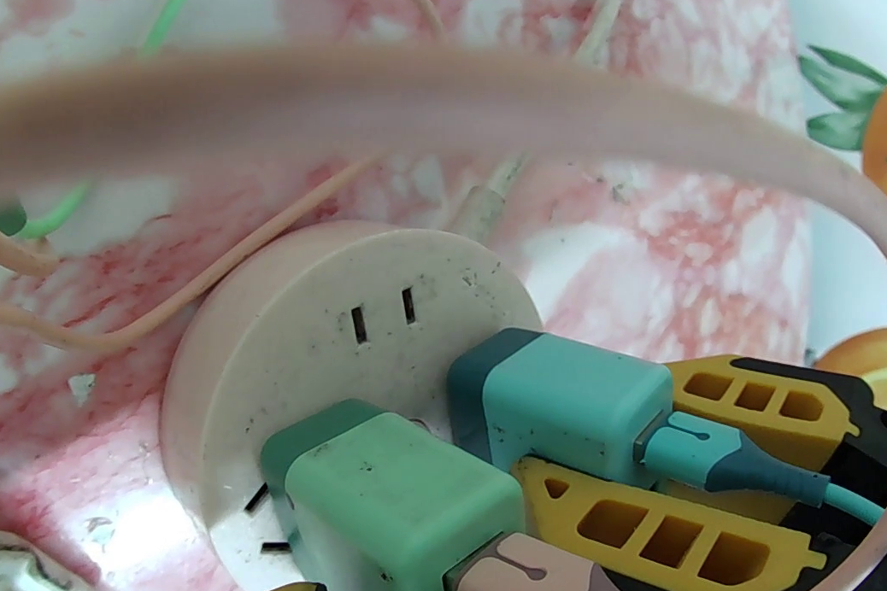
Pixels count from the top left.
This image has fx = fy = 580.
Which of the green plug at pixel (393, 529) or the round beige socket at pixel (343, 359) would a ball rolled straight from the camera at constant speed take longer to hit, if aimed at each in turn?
The round beige socket.
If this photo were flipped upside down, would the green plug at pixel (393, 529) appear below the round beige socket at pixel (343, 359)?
No.
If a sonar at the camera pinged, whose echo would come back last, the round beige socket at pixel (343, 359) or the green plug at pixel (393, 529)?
The round beige socket.
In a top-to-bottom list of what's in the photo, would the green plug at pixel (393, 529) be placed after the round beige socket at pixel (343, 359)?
Yes.
